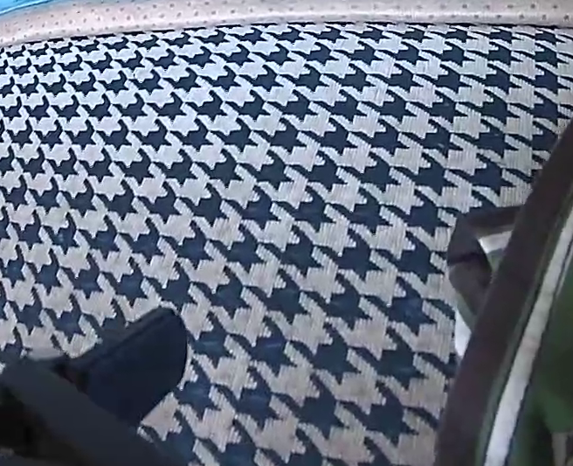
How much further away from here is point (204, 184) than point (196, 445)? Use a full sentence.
Point (204, 184) is more remote from the camera than point (196, 445) by 0.077 meters.
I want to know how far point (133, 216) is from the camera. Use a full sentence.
In this image, the depth of point (133, 216) is roughly 0.309 meters.
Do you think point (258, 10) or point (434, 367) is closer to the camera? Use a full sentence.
Depth-wise, of point (258, 10) and point (434, 367), the nearer is point (434, 367).
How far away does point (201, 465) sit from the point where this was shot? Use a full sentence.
Point (201, 465) is at a depth of 0.226 meters.
